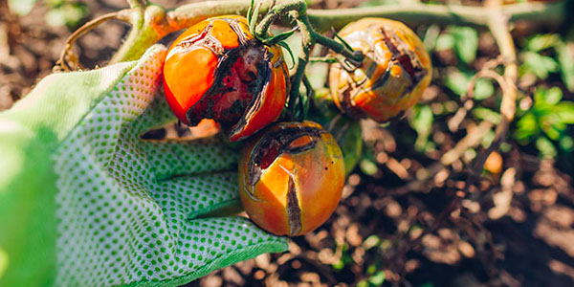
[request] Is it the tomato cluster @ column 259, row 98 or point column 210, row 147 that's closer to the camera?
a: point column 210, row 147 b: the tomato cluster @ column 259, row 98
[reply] b
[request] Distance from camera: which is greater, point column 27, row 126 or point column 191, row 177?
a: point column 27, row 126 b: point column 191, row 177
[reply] b
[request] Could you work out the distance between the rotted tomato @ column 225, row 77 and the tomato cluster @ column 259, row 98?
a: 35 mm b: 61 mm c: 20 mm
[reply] c
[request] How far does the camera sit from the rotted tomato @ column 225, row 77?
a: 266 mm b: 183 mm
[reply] a
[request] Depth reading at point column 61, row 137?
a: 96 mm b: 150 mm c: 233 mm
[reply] c
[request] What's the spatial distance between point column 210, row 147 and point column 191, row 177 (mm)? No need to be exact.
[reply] 23 mm
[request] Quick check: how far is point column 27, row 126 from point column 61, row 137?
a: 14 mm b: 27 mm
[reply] a
